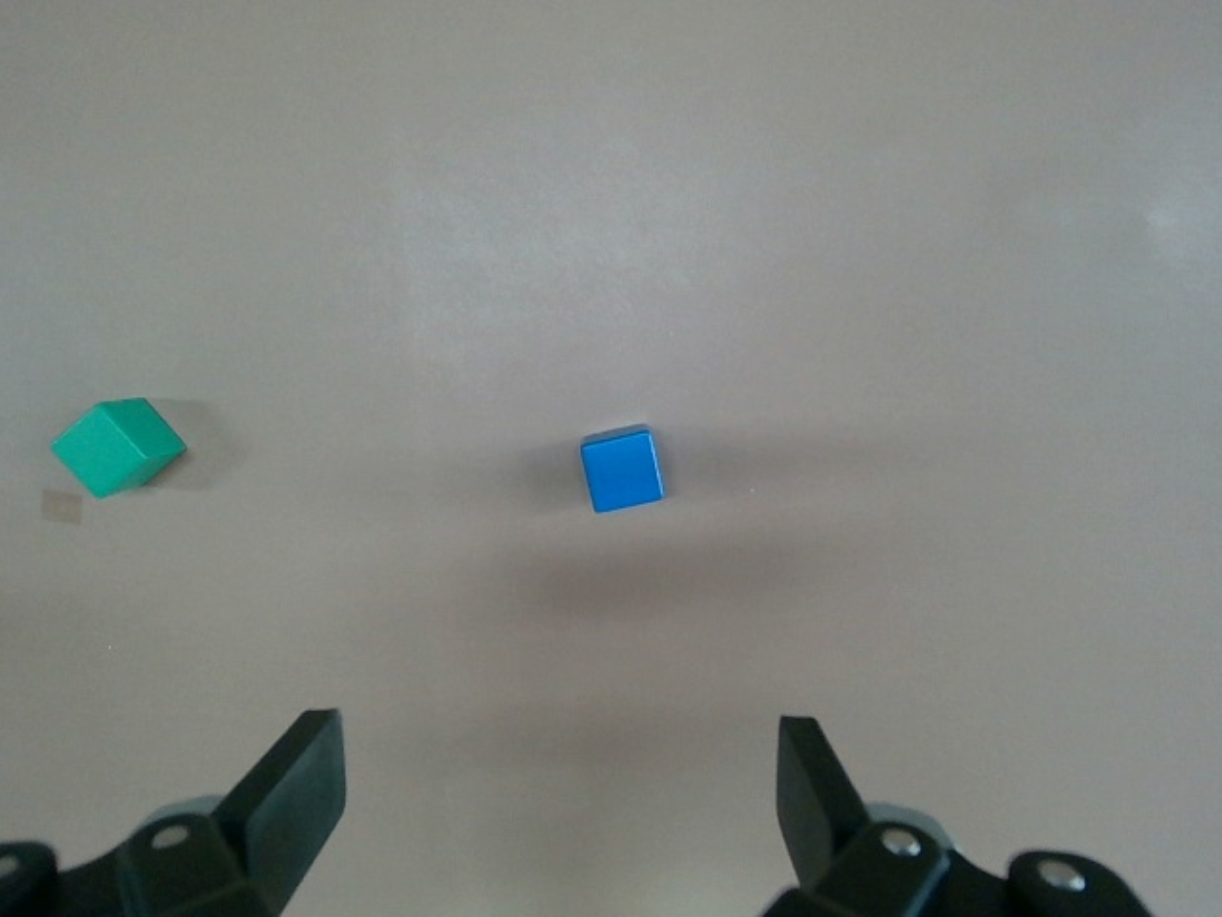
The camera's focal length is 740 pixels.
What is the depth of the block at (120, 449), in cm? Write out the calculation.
True size: about 6.2 cm
Edges: (88, 411), (147, 481)
Size in pixels = sqrt((147 - 88)^2 + (481 - 411)^2) = 92 px
Depth = focal length * true size / size in pixels = 740 * 6.2 / 92 = 49.9 cm
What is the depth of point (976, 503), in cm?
56.5
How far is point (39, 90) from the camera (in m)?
0.508
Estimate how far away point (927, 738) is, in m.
0.597
